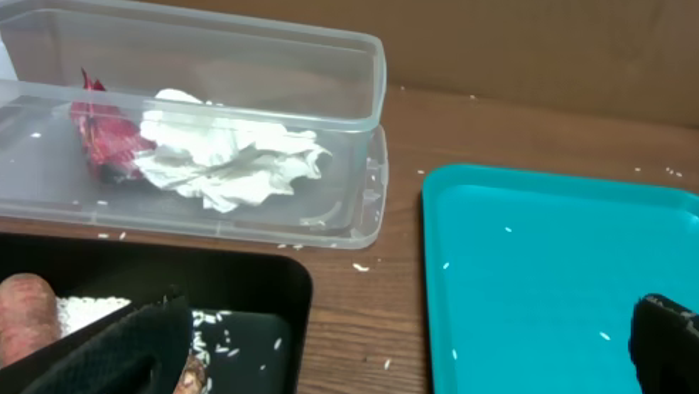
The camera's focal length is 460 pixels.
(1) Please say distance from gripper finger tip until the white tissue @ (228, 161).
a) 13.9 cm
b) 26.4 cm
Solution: b
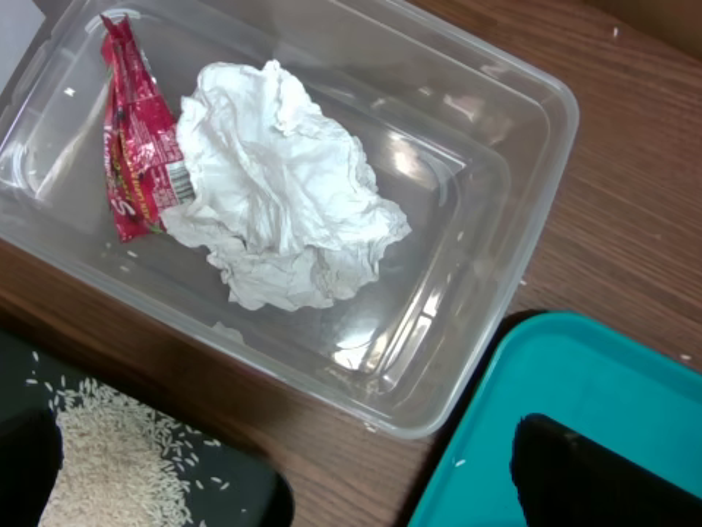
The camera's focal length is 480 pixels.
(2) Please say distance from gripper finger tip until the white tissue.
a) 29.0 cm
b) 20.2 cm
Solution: b
